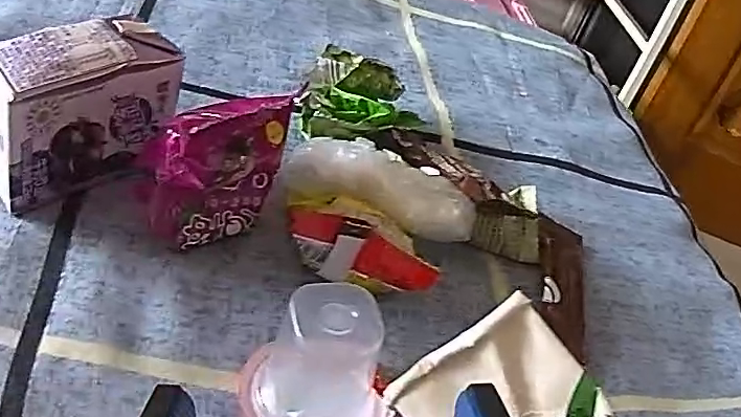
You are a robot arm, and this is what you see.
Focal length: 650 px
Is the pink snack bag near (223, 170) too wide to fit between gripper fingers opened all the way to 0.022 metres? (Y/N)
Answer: Y.
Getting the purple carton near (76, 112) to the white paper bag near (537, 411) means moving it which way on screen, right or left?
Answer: Right.
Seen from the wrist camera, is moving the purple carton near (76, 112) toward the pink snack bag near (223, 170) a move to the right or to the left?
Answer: Right.
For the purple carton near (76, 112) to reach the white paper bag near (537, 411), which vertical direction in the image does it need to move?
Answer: Down.
